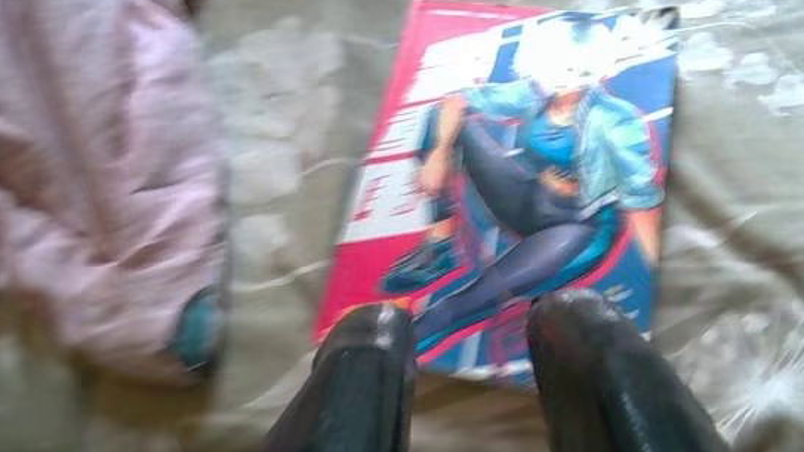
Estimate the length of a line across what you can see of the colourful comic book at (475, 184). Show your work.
Real size ≈ 14.4 cm
Opposite edges: (359, 172), (661, 204)
Apparent size = √((661 − 359)² + (204 − 172)²) = 304 px
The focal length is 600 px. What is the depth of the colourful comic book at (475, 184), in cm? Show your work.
Depth = focal length × real size ÷ apparent size = 600 × 14.4 ÷ 304 = 28.4 cm
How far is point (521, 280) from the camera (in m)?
0.269
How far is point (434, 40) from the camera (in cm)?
32.3
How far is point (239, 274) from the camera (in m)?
0.294
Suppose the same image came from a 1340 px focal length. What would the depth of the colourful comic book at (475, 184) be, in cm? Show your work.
Depth = focal length × real size ÷ apparent size = 1340 × 14.4 ÷ 304 = 63.5 cm
